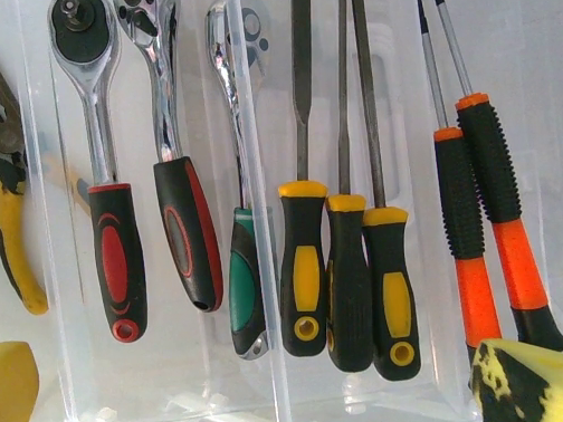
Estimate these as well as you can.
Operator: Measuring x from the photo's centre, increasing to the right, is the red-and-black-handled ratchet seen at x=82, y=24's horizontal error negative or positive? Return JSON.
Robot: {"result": "negative"}
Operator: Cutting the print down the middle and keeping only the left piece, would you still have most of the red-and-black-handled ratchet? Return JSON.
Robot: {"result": "yes"}
